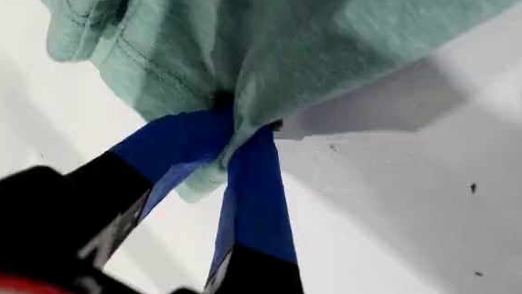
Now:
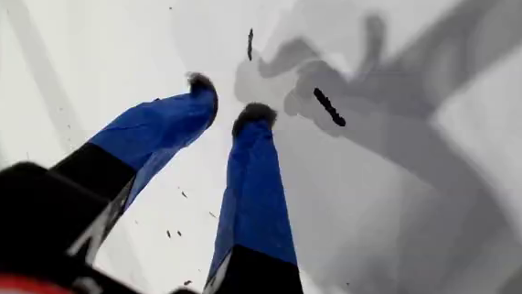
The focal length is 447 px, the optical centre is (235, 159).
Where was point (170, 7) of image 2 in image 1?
[475, 270]
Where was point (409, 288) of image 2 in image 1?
out of view
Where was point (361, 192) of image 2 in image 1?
out of view
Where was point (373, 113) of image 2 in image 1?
out of view
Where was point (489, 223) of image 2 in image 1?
out of view
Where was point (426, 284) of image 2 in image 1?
out of view
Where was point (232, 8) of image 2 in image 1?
out of view
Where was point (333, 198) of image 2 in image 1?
out of view
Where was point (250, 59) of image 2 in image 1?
out of view
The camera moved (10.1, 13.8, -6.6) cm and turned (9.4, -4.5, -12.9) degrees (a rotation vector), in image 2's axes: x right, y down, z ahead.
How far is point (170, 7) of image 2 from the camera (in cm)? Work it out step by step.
Match in image 1: (475, 270)
Lens distortion: small
Without the rotation = (475, 270) rotated by (-9.4, 4.5, 12.9) degrees = (497, 421)
Disparity in y = 421 - 7 = 414 px
Pixels from centre = 421 - 159 = 262 px
Depth = (focal length * move down - pixels from centre * move ahead) / disparity = (447 * 13.8 - 262 * (-6.6)) / 414 = (6168.6 - (-1729.2)) / 414 = 7897.8 / 414 = 19.1 cm
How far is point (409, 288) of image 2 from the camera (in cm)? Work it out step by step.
Match in image 1: out of view, so can't triangulate
Depth ≈ 15.8 cm
